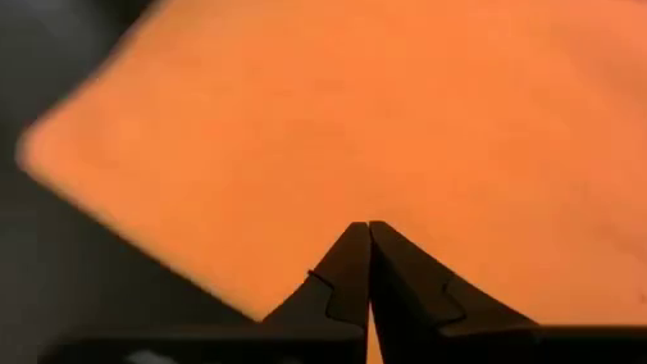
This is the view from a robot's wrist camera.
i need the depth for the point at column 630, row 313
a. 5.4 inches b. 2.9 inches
a. 5.4 inches
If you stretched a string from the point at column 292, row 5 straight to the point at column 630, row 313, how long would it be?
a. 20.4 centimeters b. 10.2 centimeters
a. 20.4 centimeters
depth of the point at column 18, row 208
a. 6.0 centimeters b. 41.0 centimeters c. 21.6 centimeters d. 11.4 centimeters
c. 21.6 centimeters
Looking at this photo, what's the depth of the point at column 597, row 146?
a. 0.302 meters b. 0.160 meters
b. 0.160 meters
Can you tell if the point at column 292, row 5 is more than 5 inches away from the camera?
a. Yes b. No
a. Yes
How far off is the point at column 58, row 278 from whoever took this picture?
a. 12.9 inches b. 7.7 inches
b. 7.7 inches
